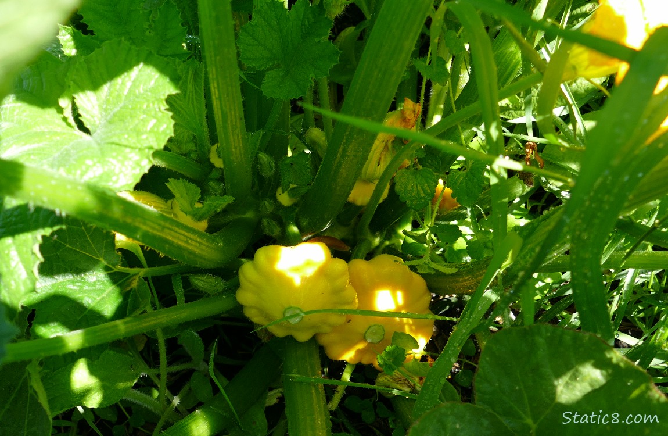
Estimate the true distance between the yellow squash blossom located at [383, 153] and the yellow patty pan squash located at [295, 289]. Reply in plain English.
Looks like 13.9 cm.
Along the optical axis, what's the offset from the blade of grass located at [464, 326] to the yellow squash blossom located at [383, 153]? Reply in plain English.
Roughly 15.4 cm farther from the camera.
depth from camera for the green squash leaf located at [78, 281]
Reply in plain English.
Roughly 66.3 cm.
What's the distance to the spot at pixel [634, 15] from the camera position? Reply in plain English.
Approximately 53.8 cm.
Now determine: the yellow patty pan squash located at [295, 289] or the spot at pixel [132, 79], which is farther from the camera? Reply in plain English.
The yellow patty pan squash located at [295, 289], it's more distant.
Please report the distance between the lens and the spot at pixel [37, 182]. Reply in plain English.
About 49.9 cm.
